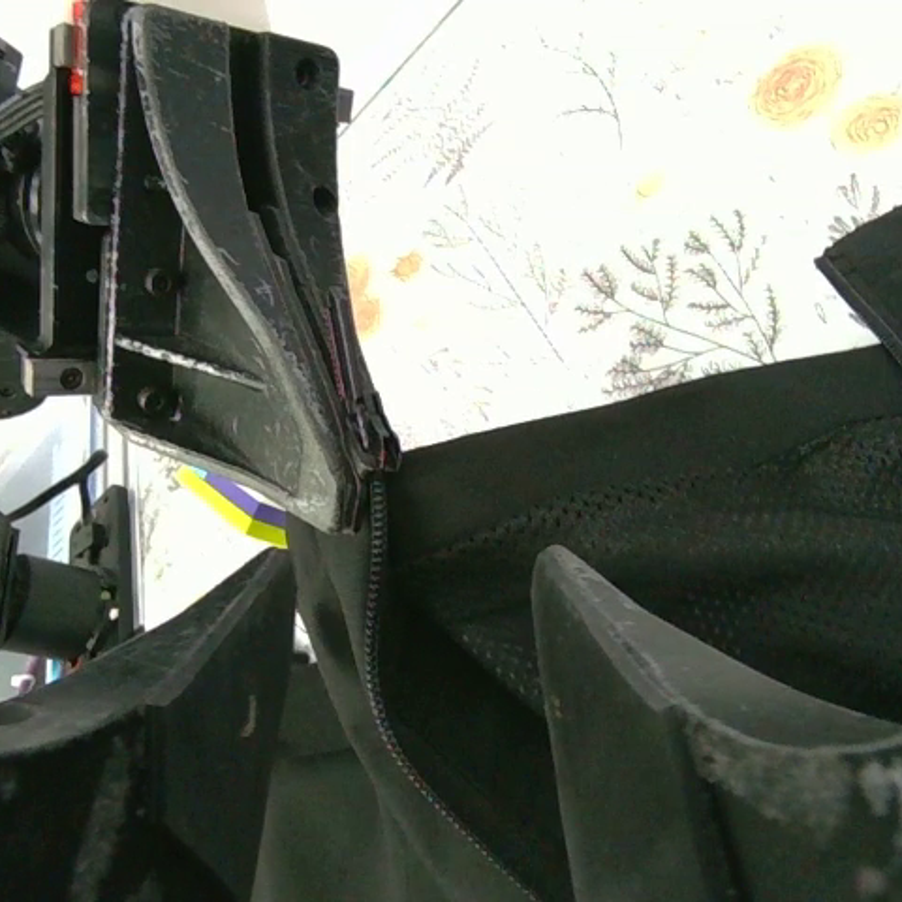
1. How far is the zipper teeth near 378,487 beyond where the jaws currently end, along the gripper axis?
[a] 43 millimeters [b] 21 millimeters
[b] 21 millimeters
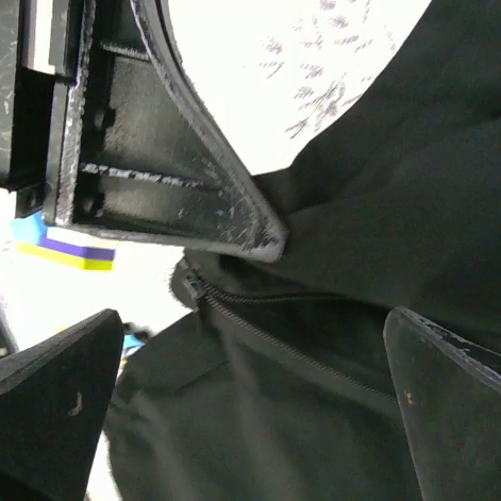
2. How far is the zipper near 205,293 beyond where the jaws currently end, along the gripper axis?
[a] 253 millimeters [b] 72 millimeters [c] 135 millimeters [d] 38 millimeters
[d] 38 millimeters
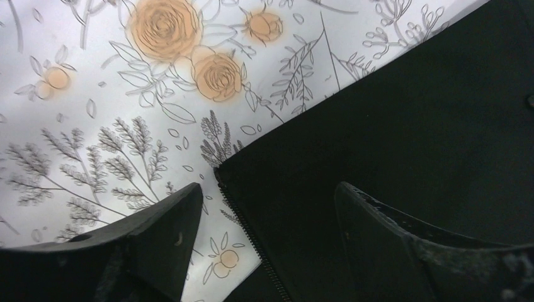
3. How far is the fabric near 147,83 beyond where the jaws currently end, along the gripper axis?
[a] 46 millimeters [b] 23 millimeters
[a] 46 millimeters
